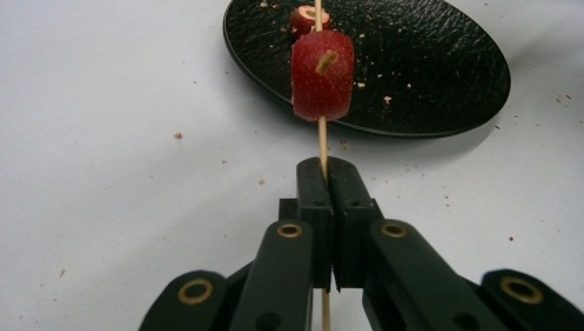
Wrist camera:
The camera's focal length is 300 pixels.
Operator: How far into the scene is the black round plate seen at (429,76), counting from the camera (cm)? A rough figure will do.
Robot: around 22 centimeters
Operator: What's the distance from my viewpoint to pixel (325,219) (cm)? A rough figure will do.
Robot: around 8 centimeters
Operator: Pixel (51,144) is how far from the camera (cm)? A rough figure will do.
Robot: around 16 centimeters
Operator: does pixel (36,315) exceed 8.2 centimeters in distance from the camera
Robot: yes
